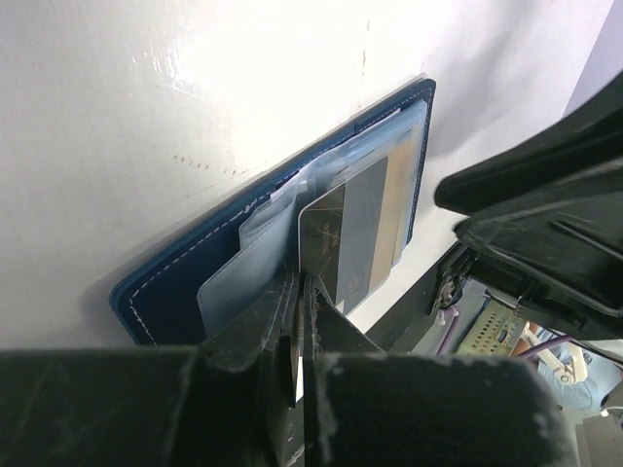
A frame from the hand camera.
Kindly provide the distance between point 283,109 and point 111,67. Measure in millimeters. 52 millimeters
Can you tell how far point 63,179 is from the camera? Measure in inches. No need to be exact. 3 inches
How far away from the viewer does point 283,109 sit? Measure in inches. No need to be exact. 5 inches
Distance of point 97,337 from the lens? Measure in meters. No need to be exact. 0.10 meters
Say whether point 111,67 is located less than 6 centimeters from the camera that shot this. no
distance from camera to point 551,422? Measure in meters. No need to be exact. 0.03 meters
